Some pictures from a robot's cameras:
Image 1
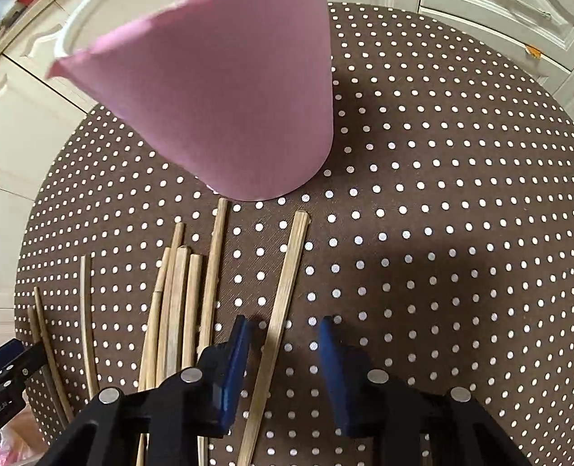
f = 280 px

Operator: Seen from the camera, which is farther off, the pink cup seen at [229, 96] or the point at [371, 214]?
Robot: The point at [371, 214].
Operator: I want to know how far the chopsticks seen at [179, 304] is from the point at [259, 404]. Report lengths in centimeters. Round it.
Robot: Approx. 6 cm.
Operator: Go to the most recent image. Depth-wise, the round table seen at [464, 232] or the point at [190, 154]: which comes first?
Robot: The point at [190, 154].
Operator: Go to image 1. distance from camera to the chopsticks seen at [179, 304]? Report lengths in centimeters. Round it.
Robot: Approx. 13 cm.
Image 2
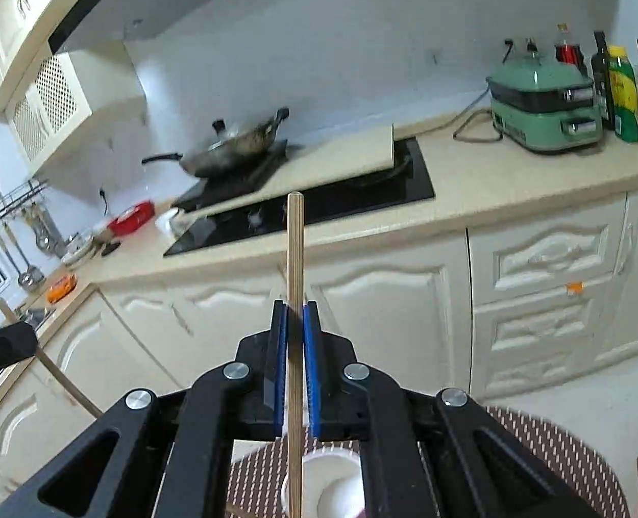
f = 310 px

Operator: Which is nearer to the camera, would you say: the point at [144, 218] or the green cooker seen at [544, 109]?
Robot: The green cooker seen at [544, 109].
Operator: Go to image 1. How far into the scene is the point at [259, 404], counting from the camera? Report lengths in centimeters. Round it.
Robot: Approx. 12 cm.
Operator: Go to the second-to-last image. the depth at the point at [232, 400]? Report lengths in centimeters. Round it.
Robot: Approx. 7 cm.
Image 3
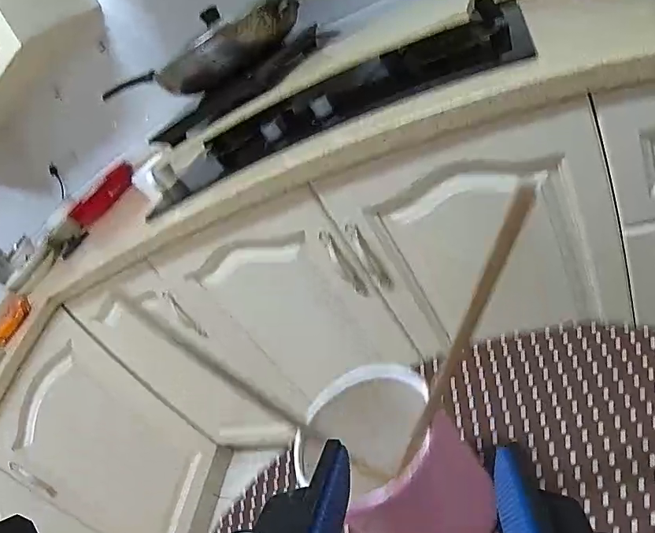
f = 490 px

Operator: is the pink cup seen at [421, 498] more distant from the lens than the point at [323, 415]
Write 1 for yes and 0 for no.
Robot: 0
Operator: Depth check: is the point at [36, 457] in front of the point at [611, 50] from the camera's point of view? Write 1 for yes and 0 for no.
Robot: 0
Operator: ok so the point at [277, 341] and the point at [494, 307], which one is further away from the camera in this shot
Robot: The point at [277, 341].
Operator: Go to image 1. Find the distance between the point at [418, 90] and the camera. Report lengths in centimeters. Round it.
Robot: Approx. 14 cm.
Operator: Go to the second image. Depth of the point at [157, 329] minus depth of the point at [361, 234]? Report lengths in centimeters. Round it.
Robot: Approx. 42 cm.
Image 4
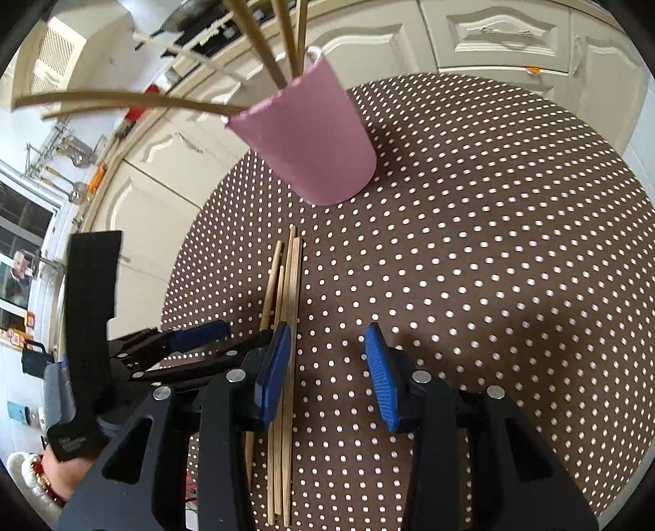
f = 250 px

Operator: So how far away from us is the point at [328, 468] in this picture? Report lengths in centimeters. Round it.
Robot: Approx. 13 cm.
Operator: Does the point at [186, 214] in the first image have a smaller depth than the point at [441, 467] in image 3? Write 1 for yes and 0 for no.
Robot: 1
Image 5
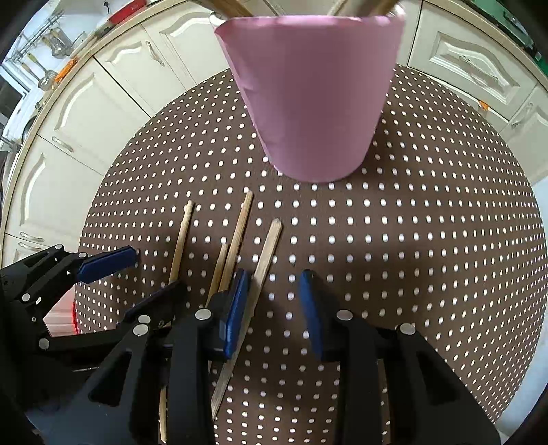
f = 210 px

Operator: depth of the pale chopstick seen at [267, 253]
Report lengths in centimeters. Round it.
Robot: Approx. 12 cm.
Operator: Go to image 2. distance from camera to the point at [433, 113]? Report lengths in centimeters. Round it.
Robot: Approx. 92 cm.
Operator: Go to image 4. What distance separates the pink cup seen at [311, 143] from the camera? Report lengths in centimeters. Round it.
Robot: Approx. 15 cm.
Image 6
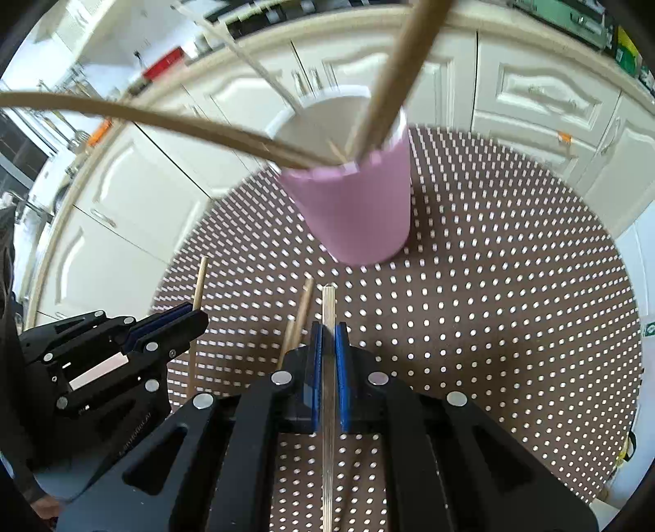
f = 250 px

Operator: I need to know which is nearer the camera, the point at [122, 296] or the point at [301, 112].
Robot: The point at [301, 112].
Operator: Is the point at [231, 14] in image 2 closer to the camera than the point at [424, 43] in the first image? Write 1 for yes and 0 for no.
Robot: 0
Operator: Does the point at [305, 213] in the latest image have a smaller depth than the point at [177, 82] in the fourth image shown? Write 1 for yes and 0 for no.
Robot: 1
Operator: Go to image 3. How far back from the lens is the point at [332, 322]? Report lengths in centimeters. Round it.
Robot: Approx. 89 cm.
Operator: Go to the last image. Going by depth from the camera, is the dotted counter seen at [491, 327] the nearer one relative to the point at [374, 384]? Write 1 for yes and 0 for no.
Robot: 0
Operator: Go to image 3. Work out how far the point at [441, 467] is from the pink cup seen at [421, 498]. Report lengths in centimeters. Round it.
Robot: Approx. 2 cm.
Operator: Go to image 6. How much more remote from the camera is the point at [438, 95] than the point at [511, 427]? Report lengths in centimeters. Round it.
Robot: Approx. 33 cm.
